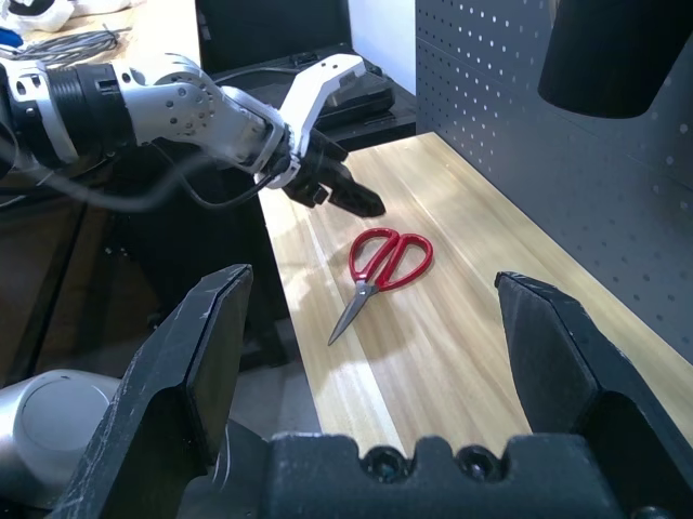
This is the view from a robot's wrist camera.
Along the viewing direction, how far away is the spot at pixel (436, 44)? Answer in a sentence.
The camera is separated from the spot at pixel (436, 44) by 58.7 centimetres.

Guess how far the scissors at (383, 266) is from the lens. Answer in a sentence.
The distance from the camera to the scissors at (383, 266) is 45.0 centimetres.

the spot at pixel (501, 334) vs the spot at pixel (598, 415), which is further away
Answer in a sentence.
In terms of distance to the camera, between the spot at pixel (501, 334) and the spot at pixel (598, 415) the larger belongs to the spot at pixel (501, 334).

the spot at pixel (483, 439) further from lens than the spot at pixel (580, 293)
No.

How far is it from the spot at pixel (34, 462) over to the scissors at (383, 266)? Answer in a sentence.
Going straight from the spot at pixel (34, 462) to the scissors at (383, 266) covers 32.6 centimetres.

